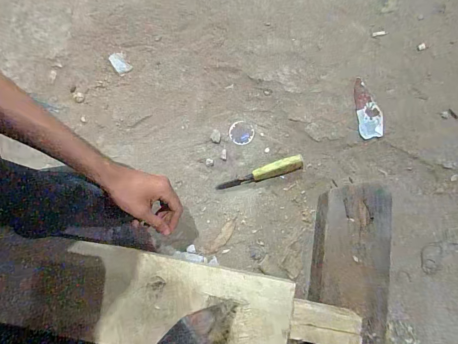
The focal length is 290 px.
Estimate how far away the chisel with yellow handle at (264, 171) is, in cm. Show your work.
Edge pixels: (216, 189), (303, 160)
True span ~ 18.9 cm
Span in the image = sqrt((303 - 216)**2 + (189 - 160)**2) = 92 px
Distance from the camera = focal length * true span / span in the image = 290 * 18.9 / 92 = 59.6 cm
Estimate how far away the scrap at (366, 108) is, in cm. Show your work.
Edge pixels: (358, 77), (367, 140)
True span ~ 13.7 cm
Span in the image = sqrt((367 - 358)**2 + (140 - 77)**2) = 64 px
Distance from the camera = focal length * true span / span in the image = 290 * 13.7 / 64 = 62.1 cm
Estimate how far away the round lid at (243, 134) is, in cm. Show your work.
Edge pixels: (228, 133), (254, 133)
True span ~ 5.9 cm
Span in the image = 254 - 228 = 26 px
Distance from the camera = focal length * true span / span in the image = 290 * 5.9 / 26 = 65.8 cm
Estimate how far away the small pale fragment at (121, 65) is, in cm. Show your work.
Edge pixels: (112, 53), (127, 73)
True span ~ 5.6 cm
Span in the image = sqrt((127 - 112)**2 + (73 - 53)**2) = 25 px
Distance from the camera = focal length * true span / span in the image = 290 * 5.6 / 25 = 65.0 cm
